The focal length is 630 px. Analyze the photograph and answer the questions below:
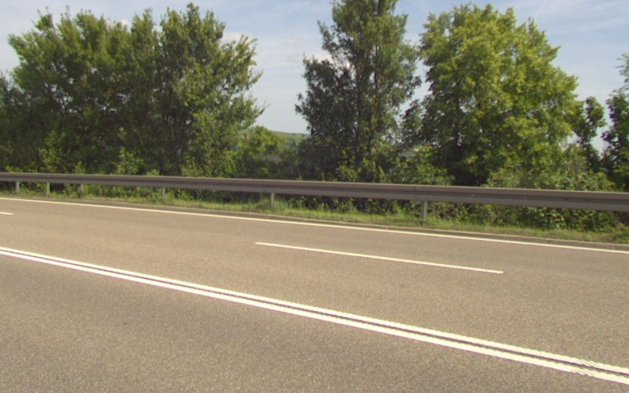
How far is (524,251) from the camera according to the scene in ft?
32.7

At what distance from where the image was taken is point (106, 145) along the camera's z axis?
27232 mm

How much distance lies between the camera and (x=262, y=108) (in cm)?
2306

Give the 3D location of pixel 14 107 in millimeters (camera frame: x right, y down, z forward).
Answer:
(-13753, -3922, 27419)

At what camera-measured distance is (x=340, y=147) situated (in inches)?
686

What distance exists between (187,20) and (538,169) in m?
12.8

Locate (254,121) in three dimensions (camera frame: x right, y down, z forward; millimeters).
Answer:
(-2217, -2666, 22954)

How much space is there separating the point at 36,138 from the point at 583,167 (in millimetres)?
20289

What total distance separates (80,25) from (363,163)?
1402 cm

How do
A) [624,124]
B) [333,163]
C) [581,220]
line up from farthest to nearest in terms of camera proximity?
1. [333,163]
2. [624,124]
3. [581,220]

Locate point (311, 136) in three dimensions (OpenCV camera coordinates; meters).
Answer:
(-0.09, -1.67, 17.96)

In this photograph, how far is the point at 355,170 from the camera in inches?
668

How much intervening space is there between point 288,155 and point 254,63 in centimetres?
865

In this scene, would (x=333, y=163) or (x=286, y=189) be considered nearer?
(x=286, y=189)

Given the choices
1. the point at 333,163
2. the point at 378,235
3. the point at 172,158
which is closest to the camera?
the point at 378,235

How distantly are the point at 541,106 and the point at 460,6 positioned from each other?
3.52 metres

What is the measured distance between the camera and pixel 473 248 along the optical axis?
1043cm

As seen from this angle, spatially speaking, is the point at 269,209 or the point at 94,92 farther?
the point at 94,92

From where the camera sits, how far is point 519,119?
52.0ft

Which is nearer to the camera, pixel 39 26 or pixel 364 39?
pixel 364 39

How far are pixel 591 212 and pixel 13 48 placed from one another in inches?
902

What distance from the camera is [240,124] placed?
914 inches

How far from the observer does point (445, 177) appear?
53.4 ft
